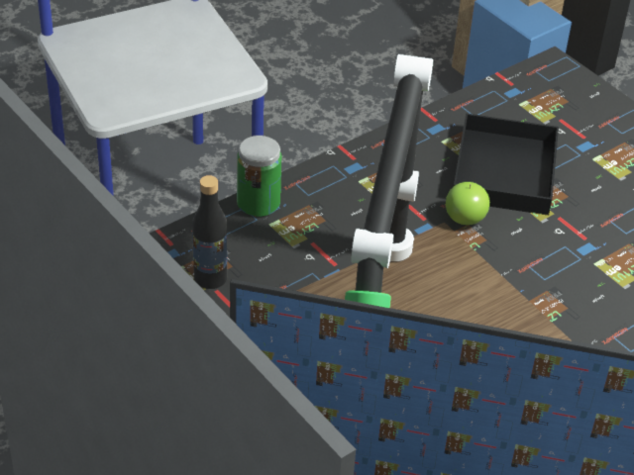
Find the depth of the tray at pixel (509, 161). Answer: I'd say 2.79m.
If I'm looking through this camera, how far away is the bottle at pixel (209, 237)? Answer: Around 2.42m.
What is the direct line distance between the bottle at pixel (209, 237) and the tray at pixel (509, 161)? Answer: They're about 0.70m apart.
Could you estimate how much farther pixel (470, 68) is from the camera than the jar at pixel (259, 175)? Answer: Just about 1.26m.
In terms of distance to the camera, which is greater: pixel (548, 332) or pixel (603, 123)? Answer: Pixel (603, 123) is the more distant one.
